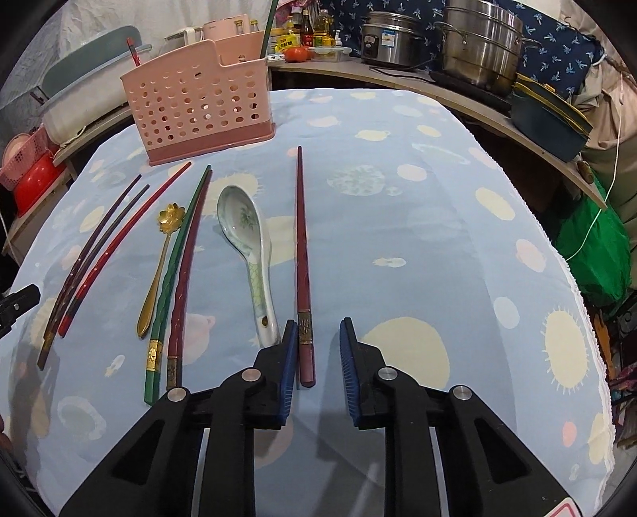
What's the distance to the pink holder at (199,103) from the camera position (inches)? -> approximately 8.4 in
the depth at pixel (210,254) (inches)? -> approximately 6.6 in
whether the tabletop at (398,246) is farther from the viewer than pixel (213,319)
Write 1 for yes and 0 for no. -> 1
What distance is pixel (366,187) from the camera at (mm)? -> approximately 202 mm
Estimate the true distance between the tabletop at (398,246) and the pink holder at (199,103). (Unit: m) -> approximately 0.267 m
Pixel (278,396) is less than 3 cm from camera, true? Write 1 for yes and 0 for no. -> 0
